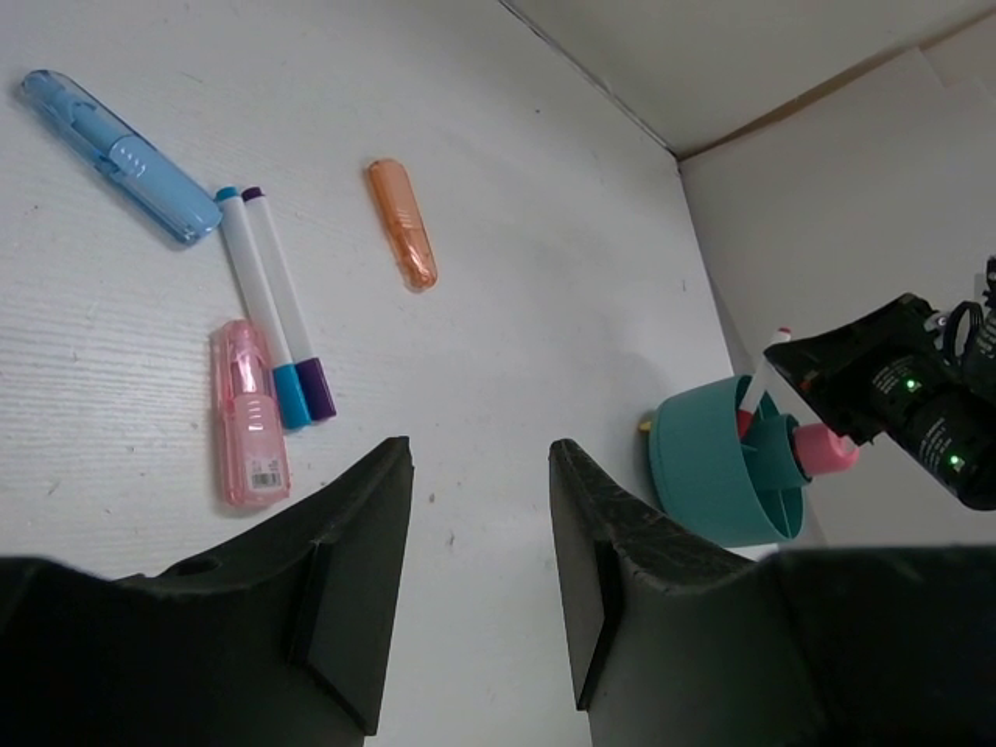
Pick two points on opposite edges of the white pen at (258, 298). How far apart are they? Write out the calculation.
True size ≈ 12.2 cm
Endpoints: (224, 189), (298, 427)
Size in pixels = sqrt((298 - 224)^2 + (427 - 189)^2) = 249 px
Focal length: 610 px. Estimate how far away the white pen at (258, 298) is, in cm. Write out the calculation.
Depth = focal length * true size / size in pixels = 610 * 12.2 / 249 = 29.9 cm
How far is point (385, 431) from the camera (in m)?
0.336
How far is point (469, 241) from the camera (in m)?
0.445
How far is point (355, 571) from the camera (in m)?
0.092
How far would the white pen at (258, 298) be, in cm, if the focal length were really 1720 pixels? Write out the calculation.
Depth = focal length * true size / size in pixels = 1720 * 12.2 / 249 = 84.3 cm
